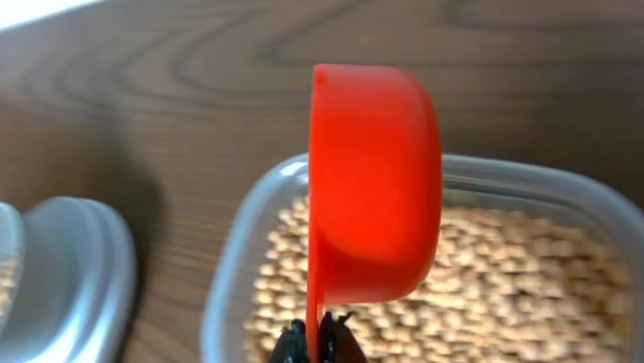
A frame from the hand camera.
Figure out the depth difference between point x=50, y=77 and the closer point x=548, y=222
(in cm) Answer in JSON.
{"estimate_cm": 36.9}

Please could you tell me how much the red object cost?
Sorry, I can't tell its price from the photo.

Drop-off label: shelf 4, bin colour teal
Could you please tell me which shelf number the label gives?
The label gives shelf 4.

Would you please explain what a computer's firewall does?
A firewall monitors network traffic and blocks connections that its rules don't allow.

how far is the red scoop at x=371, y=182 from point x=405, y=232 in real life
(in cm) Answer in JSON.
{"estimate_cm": 1.2}

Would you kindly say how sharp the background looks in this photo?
Rather blurry and out of focus.

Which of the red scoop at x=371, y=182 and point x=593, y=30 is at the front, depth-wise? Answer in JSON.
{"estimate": "red scoop at x=371, y=182"}

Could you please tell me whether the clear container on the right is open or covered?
It is open, with its contents visible from above.

